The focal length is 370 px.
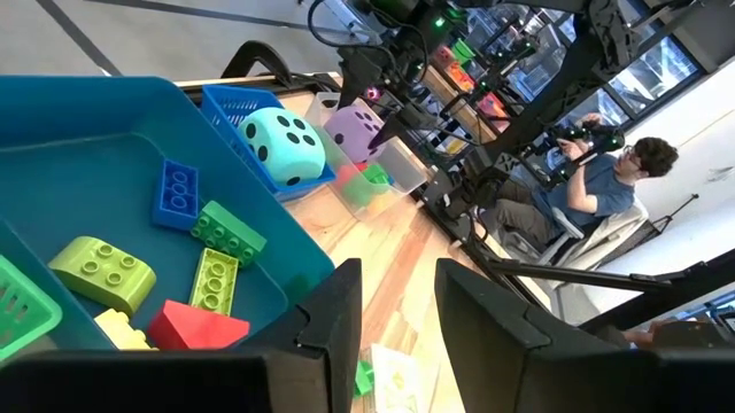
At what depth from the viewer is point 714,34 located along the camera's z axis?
3.38 m

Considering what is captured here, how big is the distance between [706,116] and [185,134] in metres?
4.61

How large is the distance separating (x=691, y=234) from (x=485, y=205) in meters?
4.04

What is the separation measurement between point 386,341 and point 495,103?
193.1cm

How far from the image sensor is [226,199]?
0.37 meters

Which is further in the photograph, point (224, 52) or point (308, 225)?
point (224, 52)

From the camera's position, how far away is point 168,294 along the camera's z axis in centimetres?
29.5

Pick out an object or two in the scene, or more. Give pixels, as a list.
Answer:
- person (597, 173)

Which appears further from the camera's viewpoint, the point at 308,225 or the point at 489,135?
the point at 489,135

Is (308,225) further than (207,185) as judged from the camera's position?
Yes

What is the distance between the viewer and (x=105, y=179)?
0.32 metres

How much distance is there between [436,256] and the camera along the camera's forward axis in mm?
652

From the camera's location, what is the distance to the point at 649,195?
3752 millimetres

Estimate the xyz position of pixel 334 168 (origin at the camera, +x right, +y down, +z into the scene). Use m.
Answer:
(-0.050, -0.060, 0.531)

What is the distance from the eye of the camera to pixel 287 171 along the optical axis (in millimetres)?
408

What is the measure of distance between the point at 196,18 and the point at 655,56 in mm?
4112

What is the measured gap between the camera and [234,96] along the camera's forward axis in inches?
17.41

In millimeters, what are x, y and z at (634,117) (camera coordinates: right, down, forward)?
(2704, -947, 3761)
